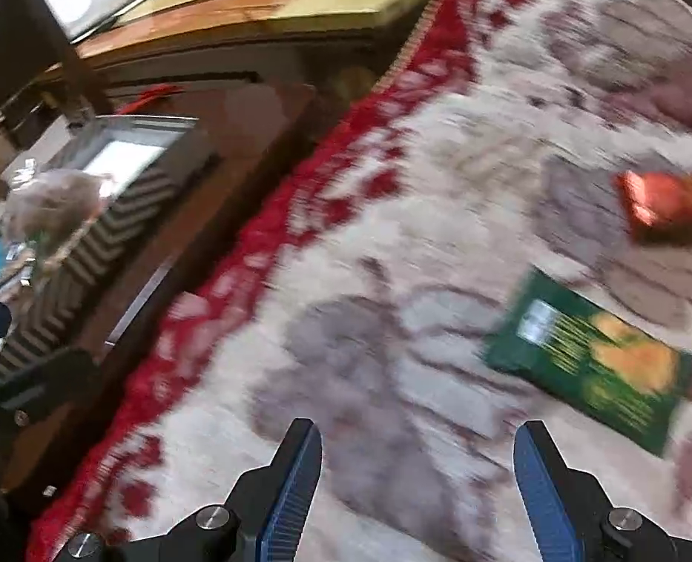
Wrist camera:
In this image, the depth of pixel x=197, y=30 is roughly 60.2 cm.
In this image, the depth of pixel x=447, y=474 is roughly 16.2 cm.
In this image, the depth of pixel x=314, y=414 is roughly 18.9 cm.
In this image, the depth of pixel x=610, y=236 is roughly 21.8 cm.
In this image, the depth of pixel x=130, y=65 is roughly 83.6 cm.
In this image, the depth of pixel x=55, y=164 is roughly 42.3 cm.
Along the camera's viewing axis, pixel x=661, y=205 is 20.2 cm out.
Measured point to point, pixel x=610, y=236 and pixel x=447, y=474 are 15.6 cm apart.
